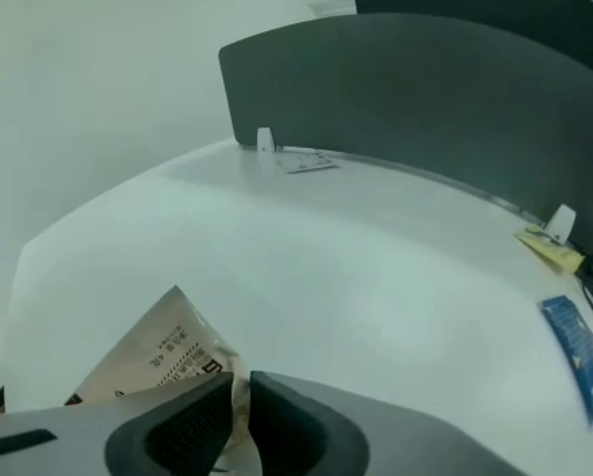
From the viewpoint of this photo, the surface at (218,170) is 15.8 in away.
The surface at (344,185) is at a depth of 12.2 in.
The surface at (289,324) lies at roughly 5.1 in from the camera.
